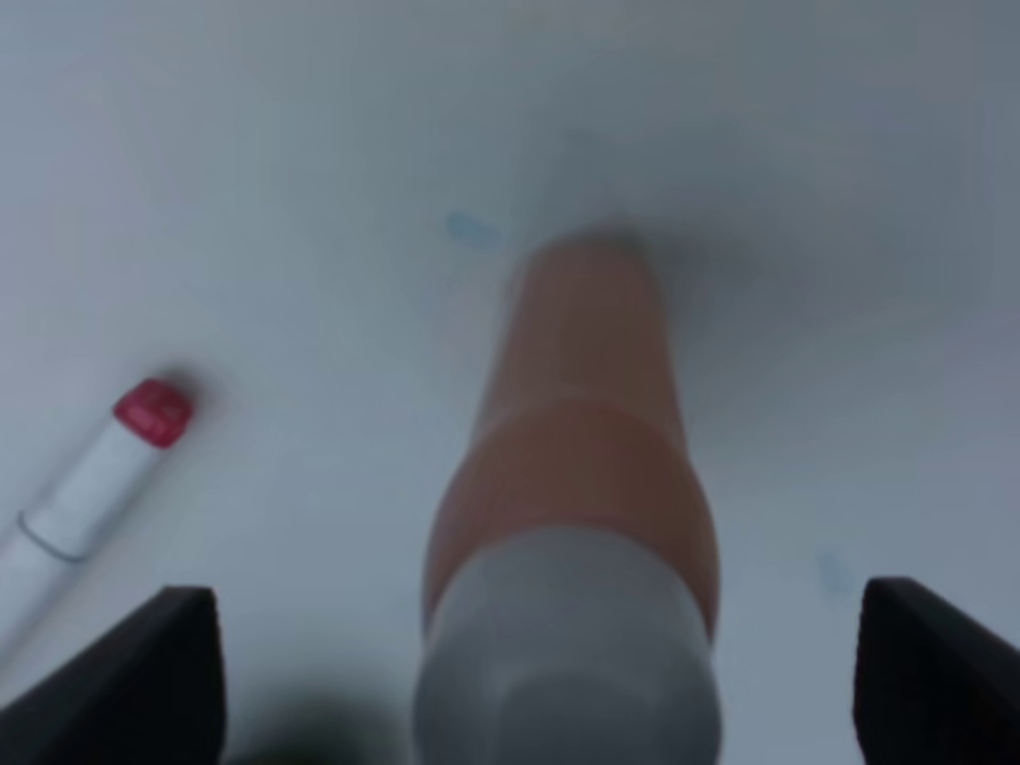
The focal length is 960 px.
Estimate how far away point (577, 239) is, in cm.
20.3
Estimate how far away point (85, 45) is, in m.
0.193
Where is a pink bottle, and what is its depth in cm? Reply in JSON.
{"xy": [582, 370], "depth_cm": 13.8}
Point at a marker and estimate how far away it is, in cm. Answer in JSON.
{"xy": [54, 534], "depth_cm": 22.2}
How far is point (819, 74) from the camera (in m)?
0.192
